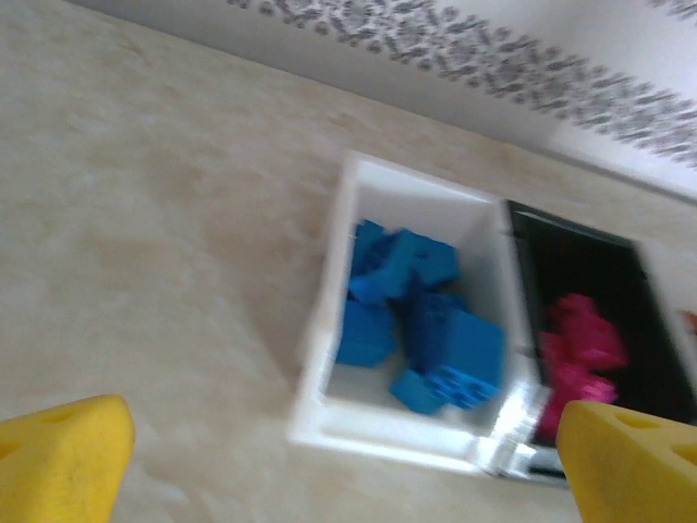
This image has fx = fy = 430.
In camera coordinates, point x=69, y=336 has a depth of 25 centimetres.
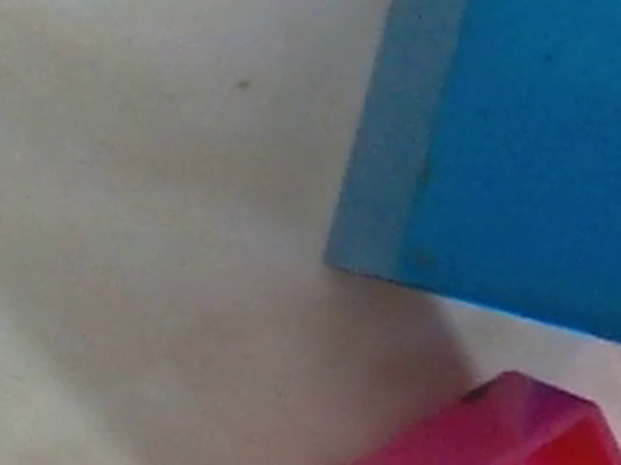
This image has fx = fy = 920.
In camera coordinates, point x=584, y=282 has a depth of 6 centimetres.
